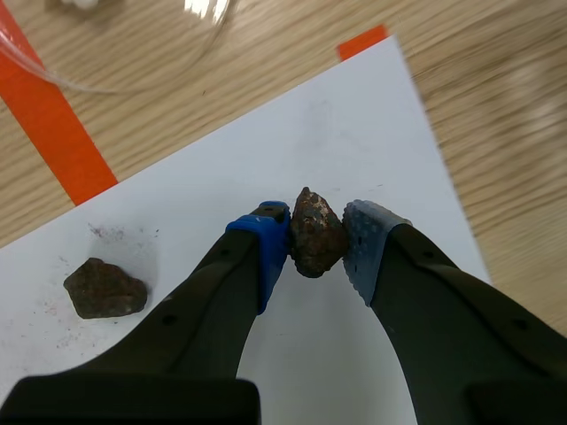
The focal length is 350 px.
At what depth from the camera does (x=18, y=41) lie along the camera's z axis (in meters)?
0.121

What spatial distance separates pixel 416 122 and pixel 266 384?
130mm

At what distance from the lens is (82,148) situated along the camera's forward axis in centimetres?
13.0

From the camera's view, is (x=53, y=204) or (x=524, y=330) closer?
(x=524, y=330)

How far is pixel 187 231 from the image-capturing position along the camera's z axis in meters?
0.140

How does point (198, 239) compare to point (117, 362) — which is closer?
point (117, 362)

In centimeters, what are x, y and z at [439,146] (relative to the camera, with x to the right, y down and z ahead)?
(6.0, -2.8, 13.6)

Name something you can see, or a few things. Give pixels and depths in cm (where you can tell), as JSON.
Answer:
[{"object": "clear petri dish", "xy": [151, 72]}, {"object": "white sheet", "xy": [354, 142], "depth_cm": 13.4}]

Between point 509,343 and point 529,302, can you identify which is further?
point 529,302

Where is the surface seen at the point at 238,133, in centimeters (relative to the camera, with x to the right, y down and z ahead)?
(-1.8, -3.2, 13.2)

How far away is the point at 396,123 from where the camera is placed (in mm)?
133

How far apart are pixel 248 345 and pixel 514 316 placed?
0.356 ft

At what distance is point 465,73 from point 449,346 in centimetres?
10.1

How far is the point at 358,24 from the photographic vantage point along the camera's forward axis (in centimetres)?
12.4

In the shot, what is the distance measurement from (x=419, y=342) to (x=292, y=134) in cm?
8.3

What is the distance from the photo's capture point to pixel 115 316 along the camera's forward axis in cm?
13.4

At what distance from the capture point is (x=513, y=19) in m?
0.126

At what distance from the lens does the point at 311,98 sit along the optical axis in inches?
5.11
